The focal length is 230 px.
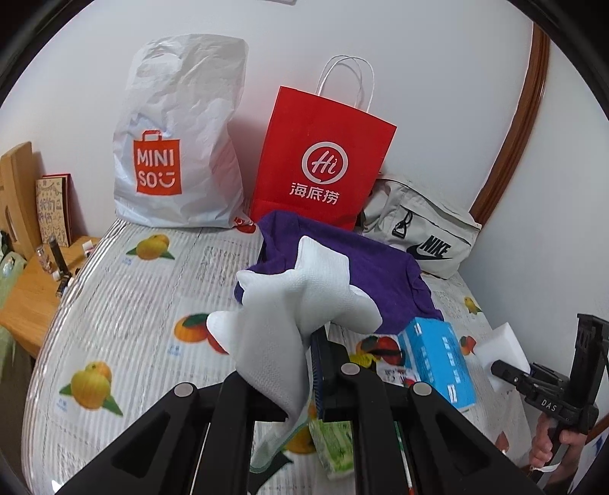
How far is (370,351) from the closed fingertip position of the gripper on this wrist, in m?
0.236

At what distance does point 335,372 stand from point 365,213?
1.532 feet

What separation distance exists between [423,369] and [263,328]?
28.7cm

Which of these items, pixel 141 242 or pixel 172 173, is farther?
pixel 141 242

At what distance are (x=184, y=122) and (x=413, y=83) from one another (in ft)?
1.663

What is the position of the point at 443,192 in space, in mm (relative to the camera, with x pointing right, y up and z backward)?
(446, 224, -605)

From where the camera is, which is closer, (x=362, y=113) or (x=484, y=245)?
(x=362, y=113)

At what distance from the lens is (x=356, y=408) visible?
0.200 feet

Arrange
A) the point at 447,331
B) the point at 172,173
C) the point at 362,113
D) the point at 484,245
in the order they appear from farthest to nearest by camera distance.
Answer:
the point at 484,245 → the point at 362,113 → the point at 447,331 → the point at 172,173

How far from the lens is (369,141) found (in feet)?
1.231

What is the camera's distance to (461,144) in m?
0.497

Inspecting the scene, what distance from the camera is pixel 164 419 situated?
5.0 centimetres

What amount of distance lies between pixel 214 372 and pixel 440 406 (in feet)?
0.796

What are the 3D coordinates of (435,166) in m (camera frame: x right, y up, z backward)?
(0.384, 0.278, -0.544)

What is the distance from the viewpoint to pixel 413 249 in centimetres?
49.5

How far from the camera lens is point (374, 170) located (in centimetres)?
41.8

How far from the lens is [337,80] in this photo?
0.381m

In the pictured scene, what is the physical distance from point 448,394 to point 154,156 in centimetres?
51.6

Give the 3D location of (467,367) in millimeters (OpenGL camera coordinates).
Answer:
(328, -202, -339)

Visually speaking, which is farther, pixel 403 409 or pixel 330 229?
pixel 330 229

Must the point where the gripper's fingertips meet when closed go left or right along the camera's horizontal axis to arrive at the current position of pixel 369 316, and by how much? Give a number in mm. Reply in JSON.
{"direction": "right", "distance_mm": 39}

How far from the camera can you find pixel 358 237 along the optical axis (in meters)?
0.487

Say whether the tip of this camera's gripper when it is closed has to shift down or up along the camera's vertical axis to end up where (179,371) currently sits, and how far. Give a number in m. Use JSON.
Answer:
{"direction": "down", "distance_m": 0.086}

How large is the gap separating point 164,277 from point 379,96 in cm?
56.3

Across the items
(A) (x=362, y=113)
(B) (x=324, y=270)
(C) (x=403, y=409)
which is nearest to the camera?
(C) (x=403, y=409)

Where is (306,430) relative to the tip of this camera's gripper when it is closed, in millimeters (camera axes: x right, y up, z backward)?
(6, -149, -81)

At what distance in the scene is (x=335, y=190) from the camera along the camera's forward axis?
439mm
